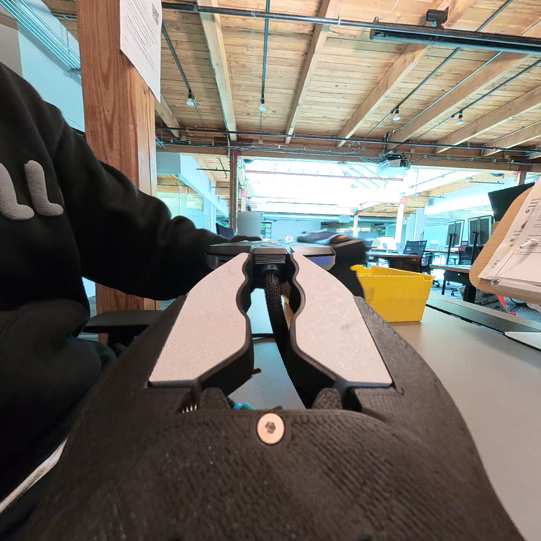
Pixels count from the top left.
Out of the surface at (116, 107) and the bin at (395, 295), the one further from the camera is the surface at (116, 107).
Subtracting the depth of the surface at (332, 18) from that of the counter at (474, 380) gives -2.071 m.
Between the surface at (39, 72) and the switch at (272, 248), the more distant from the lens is the surface at (39, 72).
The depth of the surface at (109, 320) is 0.512 m.
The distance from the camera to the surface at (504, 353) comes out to 0.361 m.
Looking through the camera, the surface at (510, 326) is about 0.484 m away.
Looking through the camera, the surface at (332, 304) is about 0.090 m away.
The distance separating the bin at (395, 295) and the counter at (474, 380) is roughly 0.205 m.
